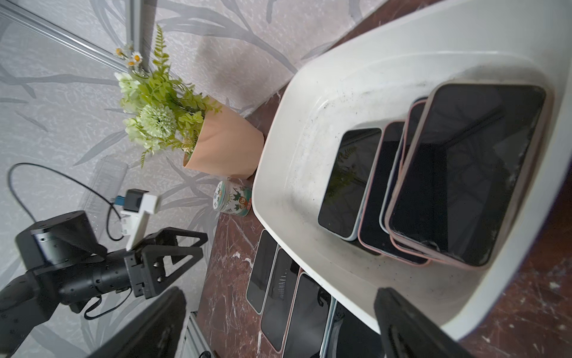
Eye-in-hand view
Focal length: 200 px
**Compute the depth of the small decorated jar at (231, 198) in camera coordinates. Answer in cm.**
53.7 cm

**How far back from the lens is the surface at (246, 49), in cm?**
55.9 cm

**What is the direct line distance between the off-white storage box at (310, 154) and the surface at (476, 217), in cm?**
27.5 cm

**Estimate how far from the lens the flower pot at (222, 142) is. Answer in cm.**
50.8 cm

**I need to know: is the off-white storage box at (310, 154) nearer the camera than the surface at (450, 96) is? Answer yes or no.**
No

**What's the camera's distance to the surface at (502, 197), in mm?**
158 mm

